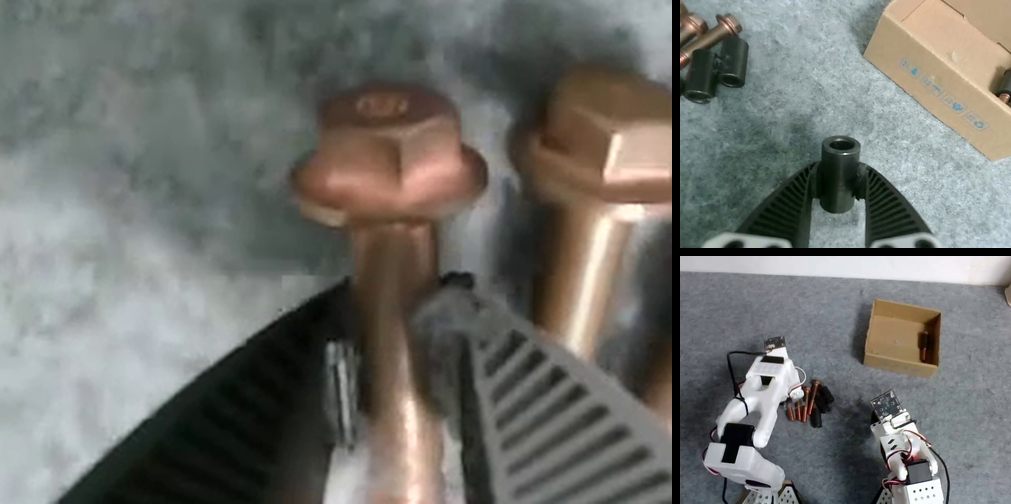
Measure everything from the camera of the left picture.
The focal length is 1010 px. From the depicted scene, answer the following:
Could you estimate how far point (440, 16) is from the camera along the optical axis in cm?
10.7

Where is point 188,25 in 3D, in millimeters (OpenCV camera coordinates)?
(-16, -25, 111)

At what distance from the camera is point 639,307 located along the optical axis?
0.123 m

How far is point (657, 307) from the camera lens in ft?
0.402

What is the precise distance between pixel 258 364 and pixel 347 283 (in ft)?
0.053

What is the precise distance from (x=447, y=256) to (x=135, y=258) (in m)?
0.038

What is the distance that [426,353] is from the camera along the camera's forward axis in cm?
11.2

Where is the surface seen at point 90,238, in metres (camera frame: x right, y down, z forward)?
(-0.029, -0.002, 0.125)

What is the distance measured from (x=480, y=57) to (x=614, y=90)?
1.6 cm

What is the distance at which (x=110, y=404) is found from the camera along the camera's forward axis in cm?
13.8

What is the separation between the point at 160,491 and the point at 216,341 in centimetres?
3.5

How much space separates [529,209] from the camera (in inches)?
4.63

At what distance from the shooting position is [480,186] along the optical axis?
0.105m

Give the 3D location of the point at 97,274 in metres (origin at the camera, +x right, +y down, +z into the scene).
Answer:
(-0.029, 0.003, 0.128)

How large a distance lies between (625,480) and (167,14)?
0.220ft

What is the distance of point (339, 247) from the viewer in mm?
123

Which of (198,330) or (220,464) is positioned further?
(198,330)

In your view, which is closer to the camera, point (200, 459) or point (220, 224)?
point (200, 459)

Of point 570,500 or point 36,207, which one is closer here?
point 570,500

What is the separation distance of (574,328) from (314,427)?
0.101ft

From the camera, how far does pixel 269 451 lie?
0.104 metres
